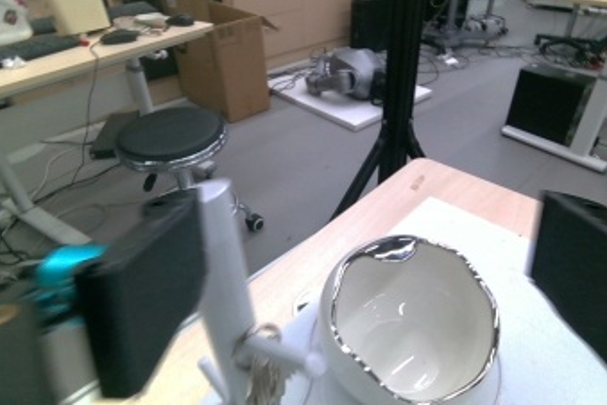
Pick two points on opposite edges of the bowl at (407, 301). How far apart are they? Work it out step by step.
Real size ≈ 13.2 cm
Opposite edges: (319, 319), (498, 319)
Size in pixels = 498 - 319 = 179 px
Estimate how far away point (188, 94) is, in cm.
241.1
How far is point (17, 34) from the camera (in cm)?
122.8
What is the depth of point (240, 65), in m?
2.054
